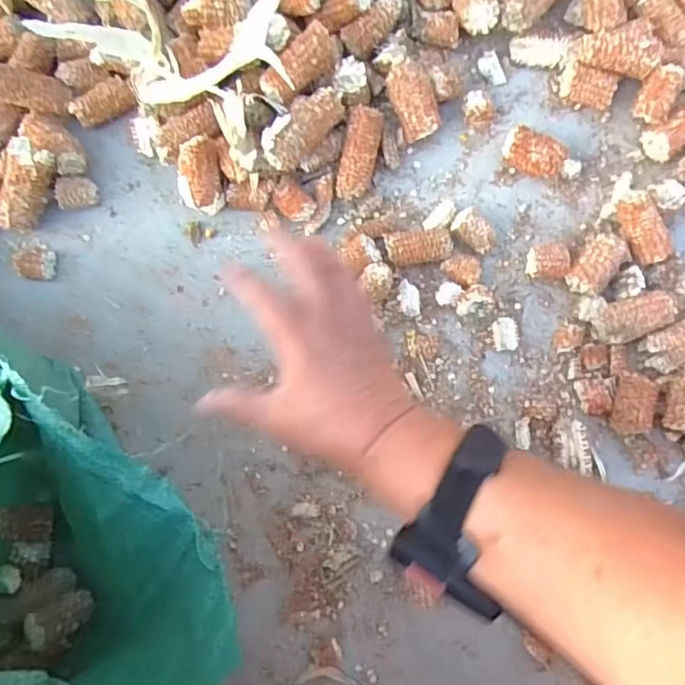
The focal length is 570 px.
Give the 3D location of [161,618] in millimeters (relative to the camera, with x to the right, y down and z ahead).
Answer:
(-119, 182, 377)

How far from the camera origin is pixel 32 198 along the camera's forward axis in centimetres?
48.5

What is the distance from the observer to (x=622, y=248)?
46.6 centimetres

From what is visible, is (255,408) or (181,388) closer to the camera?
(255,408)

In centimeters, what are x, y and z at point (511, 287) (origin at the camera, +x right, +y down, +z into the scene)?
(14.7, -4.8, 49.8)

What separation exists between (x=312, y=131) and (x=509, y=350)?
245 mm

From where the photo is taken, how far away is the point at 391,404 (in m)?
0.33

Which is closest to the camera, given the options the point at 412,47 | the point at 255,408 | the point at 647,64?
the point at 255,408

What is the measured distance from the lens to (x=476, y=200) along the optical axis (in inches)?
19.94

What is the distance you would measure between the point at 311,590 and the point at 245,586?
5.6 cm

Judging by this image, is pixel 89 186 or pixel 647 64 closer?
pixel 647 64

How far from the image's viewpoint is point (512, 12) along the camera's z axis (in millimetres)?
472

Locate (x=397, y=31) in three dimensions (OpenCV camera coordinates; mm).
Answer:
(48, -269, 494)

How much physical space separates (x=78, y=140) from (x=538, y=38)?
419 millimetres

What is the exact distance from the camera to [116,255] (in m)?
0.52

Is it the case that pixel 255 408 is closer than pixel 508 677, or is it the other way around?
pixel 255 408

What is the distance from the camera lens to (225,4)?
46.6 cm

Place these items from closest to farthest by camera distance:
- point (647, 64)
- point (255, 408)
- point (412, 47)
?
point (255, 408) < point (647, 64) < point (412, 47)

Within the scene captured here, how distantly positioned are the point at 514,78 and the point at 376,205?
0.555ft

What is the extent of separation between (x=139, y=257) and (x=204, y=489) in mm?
215

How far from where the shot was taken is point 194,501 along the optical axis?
0.49 m

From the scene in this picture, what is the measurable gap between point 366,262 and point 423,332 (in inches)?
3.14

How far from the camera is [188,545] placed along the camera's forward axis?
36.3 cm
